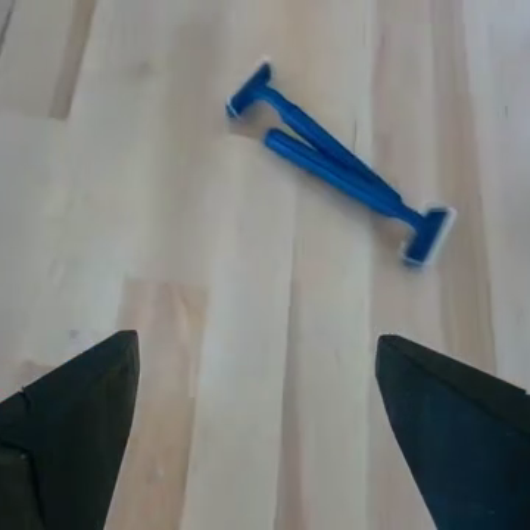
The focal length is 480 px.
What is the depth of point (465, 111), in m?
0.32
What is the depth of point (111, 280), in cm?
23.9
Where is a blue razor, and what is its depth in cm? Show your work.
Location: (324, 156)
Edge pixels: (245, 83), (439, 246)
Size in the image = sqrt((439 - 245)^2 + (246 - 83)^2) = 253 px
Real size ≈ 14.5 cm
Distance from the camera = focal length * real size / size in the image = 480 * 14.5 / 253 = 27.5 cm
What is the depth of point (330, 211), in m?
0.28
